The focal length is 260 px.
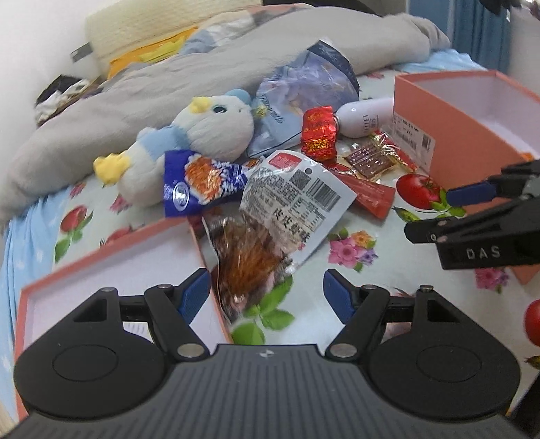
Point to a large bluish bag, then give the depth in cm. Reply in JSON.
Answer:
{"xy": [310, 86], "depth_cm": 38.9}

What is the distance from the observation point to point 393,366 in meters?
0.05

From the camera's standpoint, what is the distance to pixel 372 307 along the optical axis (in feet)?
0.27

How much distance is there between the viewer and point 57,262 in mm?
318

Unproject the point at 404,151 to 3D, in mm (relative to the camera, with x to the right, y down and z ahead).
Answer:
(212, -106, 360)

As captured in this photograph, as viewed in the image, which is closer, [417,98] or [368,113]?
[417,98]

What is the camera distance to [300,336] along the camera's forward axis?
0.22 metres

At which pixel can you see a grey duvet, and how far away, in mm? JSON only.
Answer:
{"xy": [129, 99], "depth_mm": 486}

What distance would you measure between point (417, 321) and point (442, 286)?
20.1 centimetres

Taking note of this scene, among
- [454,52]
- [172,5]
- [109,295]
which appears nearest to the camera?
[109,295]

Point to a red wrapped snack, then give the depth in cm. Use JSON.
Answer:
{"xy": [318, 133], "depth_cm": 37.3}

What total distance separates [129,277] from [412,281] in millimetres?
324

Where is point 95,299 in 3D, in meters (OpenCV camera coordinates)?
(-0.065, 0.030, 0.077)

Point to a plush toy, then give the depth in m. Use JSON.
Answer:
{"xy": [199, 134], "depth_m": 0.329}

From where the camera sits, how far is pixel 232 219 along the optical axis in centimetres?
24.9

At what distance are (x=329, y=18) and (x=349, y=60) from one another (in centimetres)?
31.0

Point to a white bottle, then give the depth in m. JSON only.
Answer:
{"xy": [365, 117], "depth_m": 0.362}

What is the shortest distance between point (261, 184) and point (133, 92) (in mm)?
466

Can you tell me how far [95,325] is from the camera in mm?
61

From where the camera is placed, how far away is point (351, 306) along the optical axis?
0.331 ft

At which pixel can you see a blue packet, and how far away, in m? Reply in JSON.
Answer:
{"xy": [199, 183], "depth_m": 0.296}

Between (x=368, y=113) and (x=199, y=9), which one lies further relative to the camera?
(x=199, y=9)

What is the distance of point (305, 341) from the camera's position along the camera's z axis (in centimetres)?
21.2
